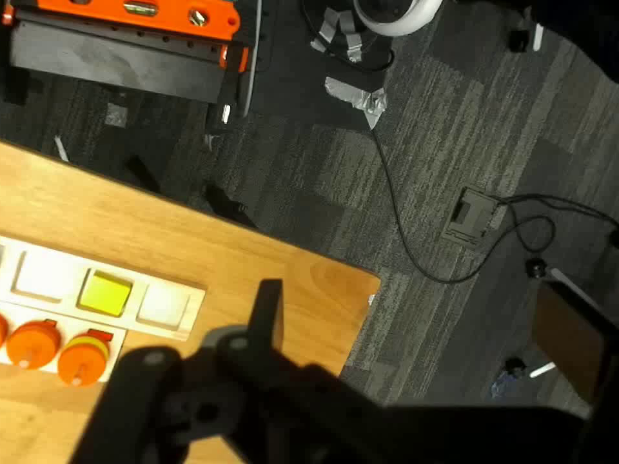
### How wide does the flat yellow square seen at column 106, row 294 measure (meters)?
0.038 meters

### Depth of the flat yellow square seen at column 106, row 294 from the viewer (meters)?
0.406 meters

